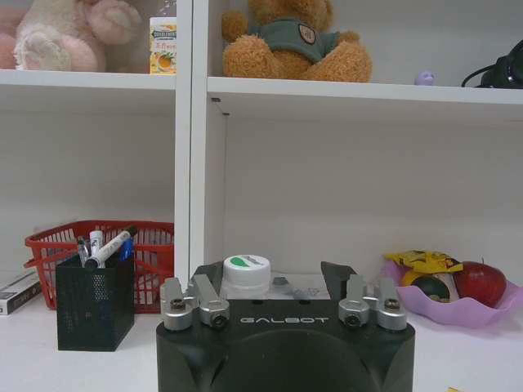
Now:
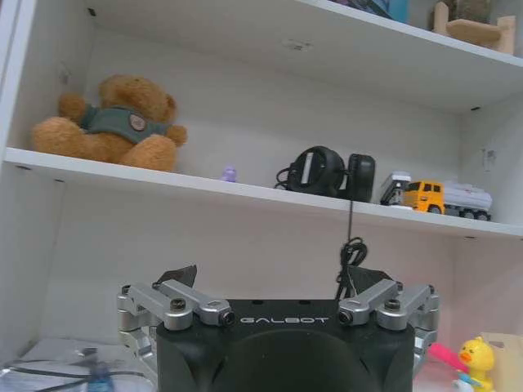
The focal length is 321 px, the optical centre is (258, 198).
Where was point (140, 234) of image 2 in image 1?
[306, 164]
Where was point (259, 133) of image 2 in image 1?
[431, 29]
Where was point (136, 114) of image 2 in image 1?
[304, 25]
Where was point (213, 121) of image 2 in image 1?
[374, 23]
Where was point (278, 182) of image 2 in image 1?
hidden
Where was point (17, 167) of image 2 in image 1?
[211, 99]
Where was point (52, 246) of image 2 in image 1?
[224, 183]
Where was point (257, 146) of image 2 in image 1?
[429, 47]
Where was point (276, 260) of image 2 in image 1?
[455, 182]
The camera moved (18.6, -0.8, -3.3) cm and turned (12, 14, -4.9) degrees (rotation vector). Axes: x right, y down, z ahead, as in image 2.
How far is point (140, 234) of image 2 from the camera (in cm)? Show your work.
In image 1: (306, 164)
Lens distortion: small
Corrected for the turn = (306, 164) rotated by (-12, -14, 4.9) degrees = (227, 233)
Shift in x = 227 - 140 = 87 px
Pixels from centre = 227 - 258 = -31 px
Depth = (focal length · move right - pixels from centre · move ahead) / shift = (321 · 18.6 - (-31) · (-3.3)) / 87 = (5970.6 - 102.3) / 87 = 5868.3 / 87 = 67.5 cm
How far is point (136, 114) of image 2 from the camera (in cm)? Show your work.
In image 1: (304, 25)
Lens distortion: small
Corrected for the turn = (304, 25) rotated by (-12, -14, 4.9) degrees = (235, 106)
Shift in x = 235 - 136 = 99 px
Pixels from centre = 235 - 258 = -23 px
Depth = (focal length · move right - pixels from centre · move ahead) / shift = (321 · 18.6 - (-23) · (-3.3)) / 99 = (5970.6 - 75.9) / 99 = 5894.7 / 99 = 59.5 cm
